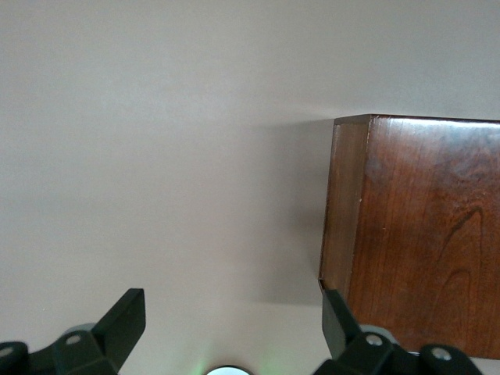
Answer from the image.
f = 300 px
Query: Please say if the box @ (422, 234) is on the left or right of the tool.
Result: Right
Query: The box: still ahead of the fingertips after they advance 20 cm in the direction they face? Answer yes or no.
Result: Yes
